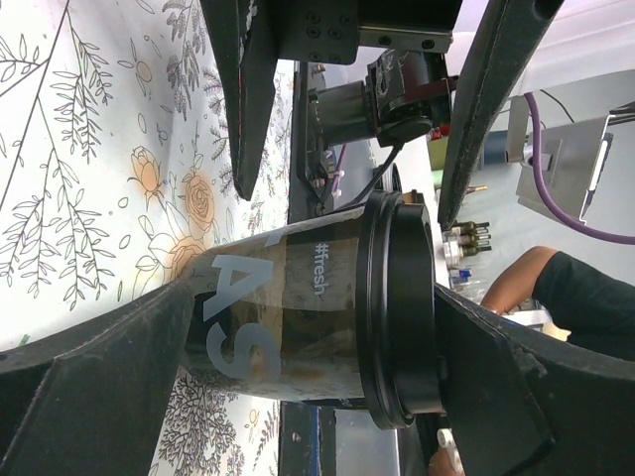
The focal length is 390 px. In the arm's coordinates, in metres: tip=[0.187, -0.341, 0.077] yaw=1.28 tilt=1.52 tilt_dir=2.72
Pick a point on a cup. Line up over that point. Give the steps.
Cup: at (314, 309)
Where the gripper would land: (168, 308)
Offset right in the image: about -0.013 m (measured in the arm's xy plane; from this camera angle, the point appears right of the landing spot)
Offset up in the image: about -0.015 m
Image right, in the arm's axes = (cos(yaw), sin(yaw)) = (cos(1.28), sin(1.28)) = (0.287, 0.958)
Image up, in the arm's axes = (-sin(yaw), cos(yaw)) = (-0.958, 0.287)
Move = offset right * image right + offset up * image up = -0.013 * (0.287, 0.958) + (-0.015) * (-0.958, 0.287) = (0.011, -0.017) m
Target = tip + move = (0.187, -0.341) + (0.011, -0.017) = (0.198, -0.358) m
Length of the move = sqrt(0.011^2 + (-0.017)^2) = 0.02025 m
Lined up before moving (within 0.02 m)? 0.02025 >= 0.02, so no
